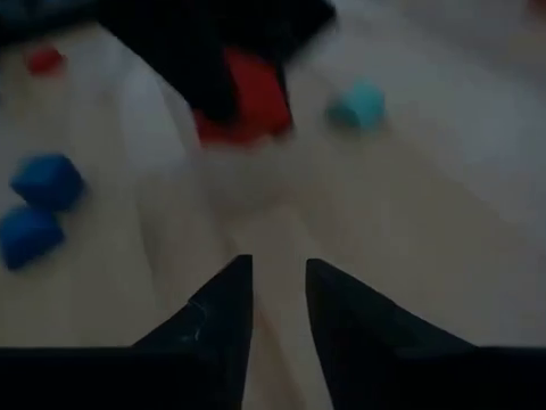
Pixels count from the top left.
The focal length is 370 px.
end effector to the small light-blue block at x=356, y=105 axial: 0.18 metres
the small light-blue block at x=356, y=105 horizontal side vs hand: Right
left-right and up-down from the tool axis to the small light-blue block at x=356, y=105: Right 0.07 metres, up 0.03 metres
